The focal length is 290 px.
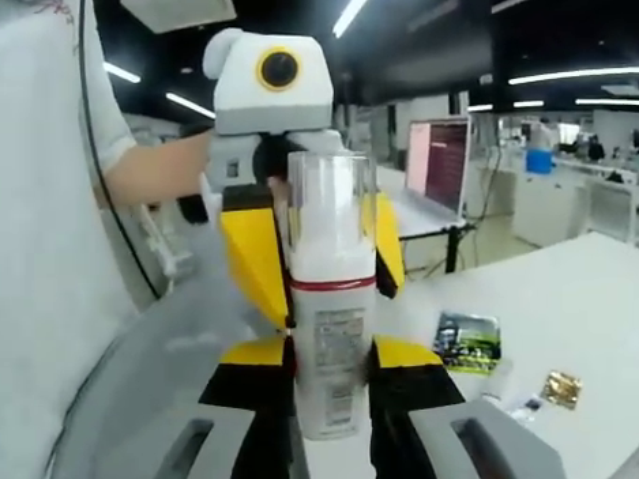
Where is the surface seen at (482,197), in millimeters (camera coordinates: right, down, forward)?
(1985, -471, 3084)

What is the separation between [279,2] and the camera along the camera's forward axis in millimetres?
2247

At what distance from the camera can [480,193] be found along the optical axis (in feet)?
10.181

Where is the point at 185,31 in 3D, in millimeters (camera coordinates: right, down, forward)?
(-1750, -2556, 2653)

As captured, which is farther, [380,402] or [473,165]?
[473,165]

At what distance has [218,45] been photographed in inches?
5.96

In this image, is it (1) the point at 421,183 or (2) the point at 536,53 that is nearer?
(1) the point at 421,183

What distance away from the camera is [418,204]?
0.764 m

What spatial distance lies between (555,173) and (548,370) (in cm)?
303.8

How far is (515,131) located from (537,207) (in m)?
2.893

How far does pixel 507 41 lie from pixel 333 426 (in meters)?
4.643

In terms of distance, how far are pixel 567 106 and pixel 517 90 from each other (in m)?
1.049

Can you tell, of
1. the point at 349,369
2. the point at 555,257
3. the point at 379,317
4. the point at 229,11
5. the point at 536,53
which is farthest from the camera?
the point at 536,53

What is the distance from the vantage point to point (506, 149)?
107.55 inches

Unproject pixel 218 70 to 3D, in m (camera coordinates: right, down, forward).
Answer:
(-0.068, -0.109, 0.157)

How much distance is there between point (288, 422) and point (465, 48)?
60.6cm

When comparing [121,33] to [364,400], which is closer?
[364,400]

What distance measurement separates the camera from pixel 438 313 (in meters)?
0.516

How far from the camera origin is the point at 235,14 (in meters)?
2.134

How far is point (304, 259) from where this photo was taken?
0.088 metres

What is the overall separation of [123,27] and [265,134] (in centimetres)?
378.0

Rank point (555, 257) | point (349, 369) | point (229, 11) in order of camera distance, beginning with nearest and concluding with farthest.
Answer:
point (349, 369)
point (555, 257)
point (229, 11)

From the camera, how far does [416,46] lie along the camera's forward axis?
22.28 inches
